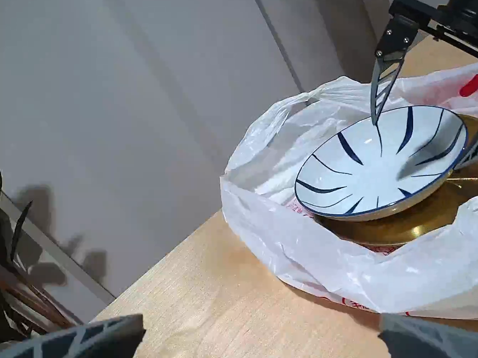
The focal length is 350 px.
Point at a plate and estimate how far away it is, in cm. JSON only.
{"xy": [371, 170], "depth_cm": 42.6}
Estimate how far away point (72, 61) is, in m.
1.28
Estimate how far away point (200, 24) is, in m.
1.40
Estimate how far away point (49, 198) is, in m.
1.39
